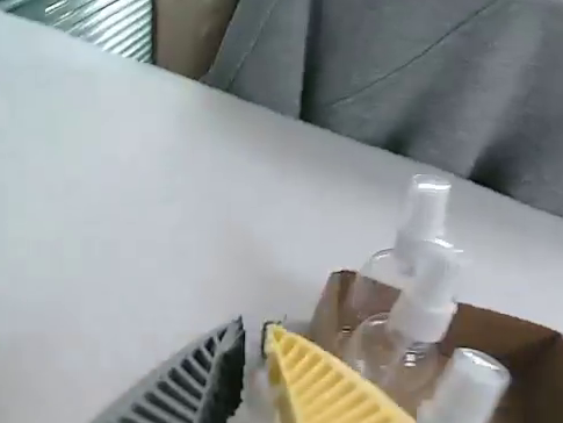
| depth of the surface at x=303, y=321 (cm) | 35 |
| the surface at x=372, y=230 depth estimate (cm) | 43 |
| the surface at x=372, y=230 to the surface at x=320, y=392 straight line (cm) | 33 |
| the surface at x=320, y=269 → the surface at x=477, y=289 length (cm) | 13 |
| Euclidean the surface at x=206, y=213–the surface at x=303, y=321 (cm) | 12 |
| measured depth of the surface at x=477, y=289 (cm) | 41 |
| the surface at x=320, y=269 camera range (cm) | 39 |
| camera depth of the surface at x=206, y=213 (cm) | 41 |
